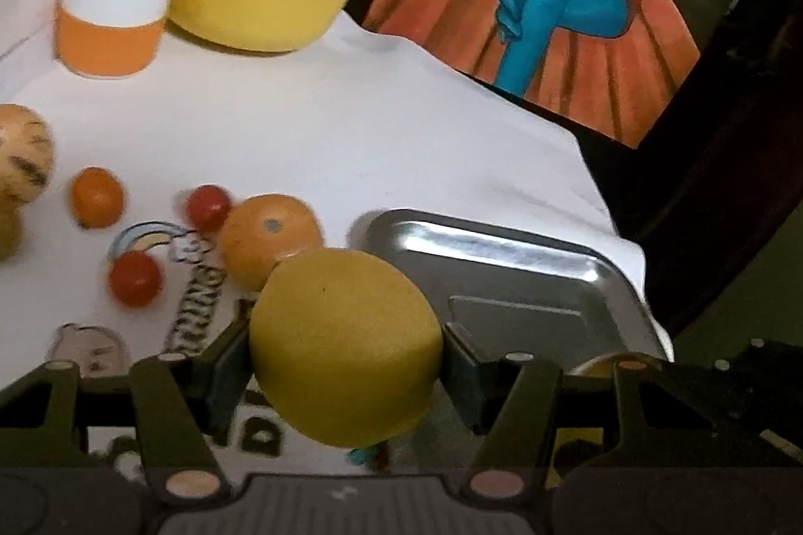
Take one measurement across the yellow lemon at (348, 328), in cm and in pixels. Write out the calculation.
True span ≈ 5.3 cm
Opposite edges: (314, 440), (371, 255)
Span in pixels = sqrt((371 - 314)^2 + (440 - 255)^2) = 194 px
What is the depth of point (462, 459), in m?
0.201
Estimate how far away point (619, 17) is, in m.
0.740
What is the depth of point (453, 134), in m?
0.442
